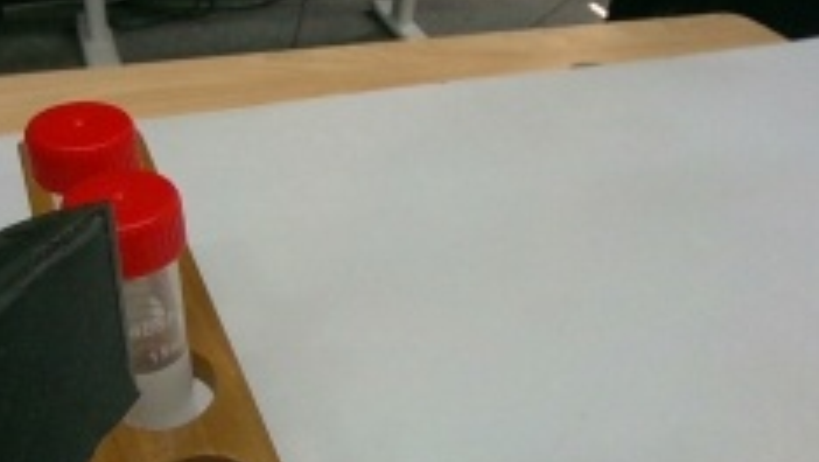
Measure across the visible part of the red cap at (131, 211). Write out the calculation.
Real span ≈ 2.1 cm
Endpoints: (99, 175), (173, 258)
Apparent span = √((173 − 99)² + (258 − 175)²) = 111 px
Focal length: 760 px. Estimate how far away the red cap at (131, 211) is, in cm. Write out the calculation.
Depth = focal length × real span / apparent span = 760 × 2.1 / 111 = 14.4 cm
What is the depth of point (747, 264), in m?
0.38
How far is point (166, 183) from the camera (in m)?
0.14
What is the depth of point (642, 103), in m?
0.50
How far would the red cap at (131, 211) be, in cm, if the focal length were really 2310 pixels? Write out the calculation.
Depth = focal length × real span / apparent span = 2310 × 2.1 / 111 = 43.7 cm
